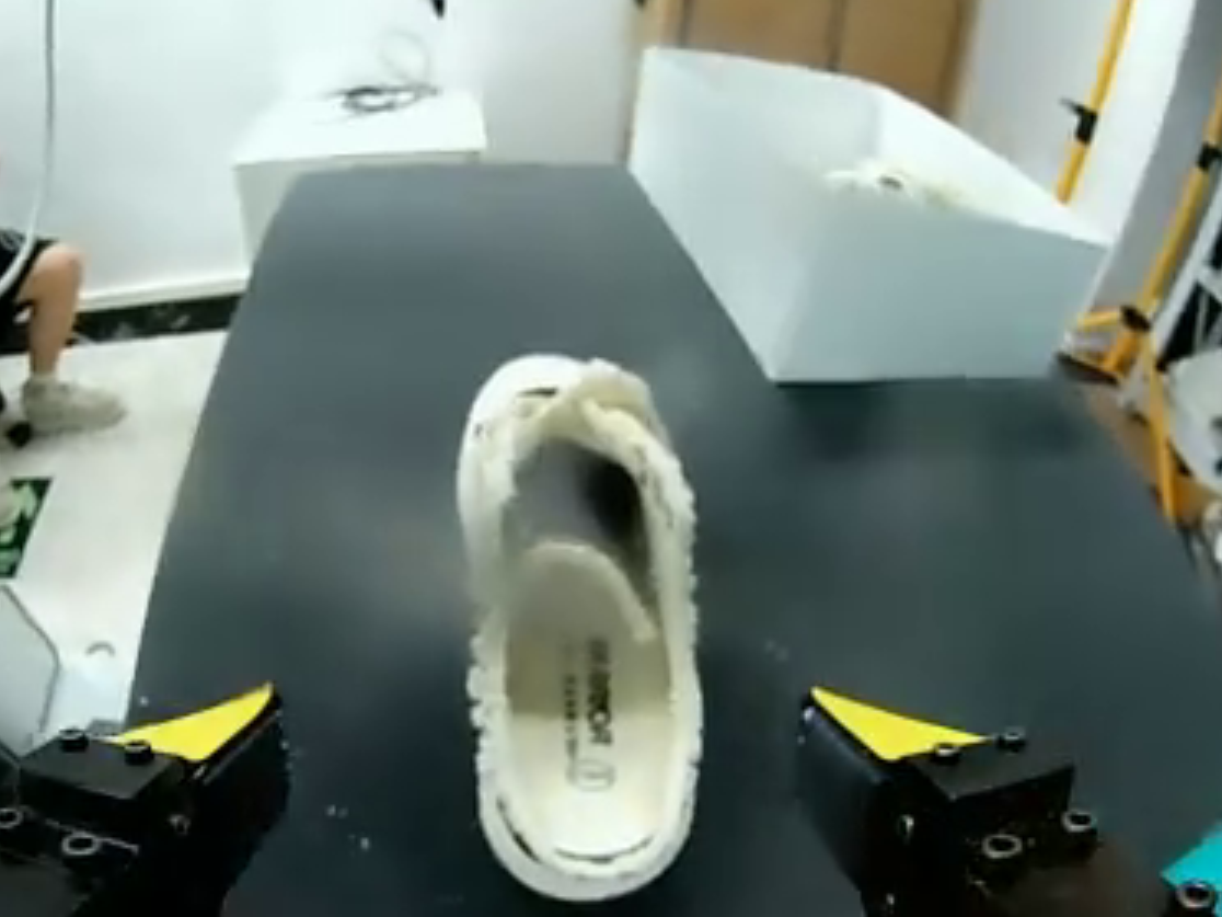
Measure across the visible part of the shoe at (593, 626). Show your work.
Physical span: about 7.2 cm
Edge pixels: (478, 632), (694, 621)
Apparent span = sqrt((694 - 478)^2 + (632 - 621)^2) = 216 px
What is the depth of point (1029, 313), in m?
0.43
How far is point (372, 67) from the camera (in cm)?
131.3
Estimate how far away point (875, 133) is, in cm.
66.3
